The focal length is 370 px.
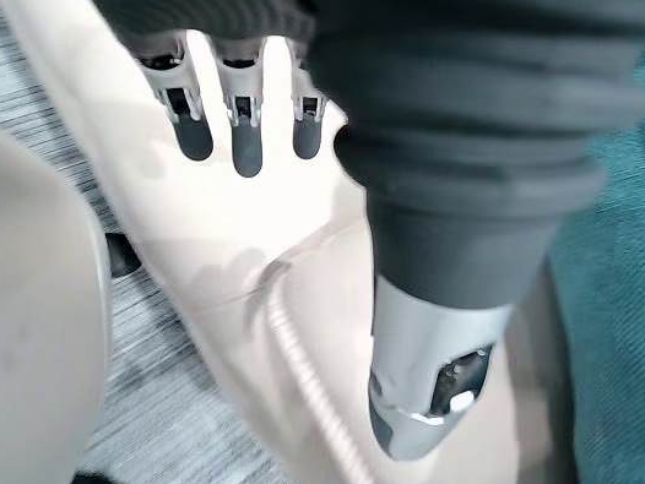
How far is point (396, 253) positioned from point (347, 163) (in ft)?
0.06

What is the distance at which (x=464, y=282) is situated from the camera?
64 mm

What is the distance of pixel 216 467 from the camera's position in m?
0.59

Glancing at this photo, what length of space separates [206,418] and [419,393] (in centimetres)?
61.1

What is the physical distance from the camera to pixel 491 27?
48 mm

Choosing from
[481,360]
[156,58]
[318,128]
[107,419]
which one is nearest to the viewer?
[481,360]

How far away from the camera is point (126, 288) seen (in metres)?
0.56

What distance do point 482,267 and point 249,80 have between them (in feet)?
0.36

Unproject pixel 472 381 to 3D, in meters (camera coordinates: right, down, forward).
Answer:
(0.030, 0.028, 0.075)

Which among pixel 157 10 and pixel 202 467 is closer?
pixel 157 10

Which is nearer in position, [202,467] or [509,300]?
[509,300]

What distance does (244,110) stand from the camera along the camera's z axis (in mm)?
147

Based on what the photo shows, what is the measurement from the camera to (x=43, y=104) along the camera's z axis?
56.4 cm

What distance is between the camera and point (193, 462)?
0.58m

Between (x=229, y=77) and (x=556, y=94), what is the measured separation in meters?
0.11

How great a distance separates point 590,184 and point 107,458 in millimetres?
680

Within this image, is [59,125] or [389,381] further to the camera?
[59,125]

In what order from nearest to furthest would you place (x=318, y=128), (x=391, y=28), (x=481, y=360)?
(x=391, y=28), (x=481, y=360), (x=318, y=128)

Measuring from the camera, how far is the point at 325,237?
261mm

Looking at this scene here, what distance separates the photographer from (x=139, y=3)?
7.2 cm

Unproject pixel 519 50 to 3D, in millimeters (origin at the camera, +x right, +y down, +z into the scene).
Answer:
(26, -25, 49)

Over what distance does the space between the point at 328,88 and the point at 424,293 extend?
3.9 cm

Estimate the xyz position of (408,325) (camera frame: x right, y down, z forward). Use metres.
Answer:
(0.016, 0.016, 0.071)
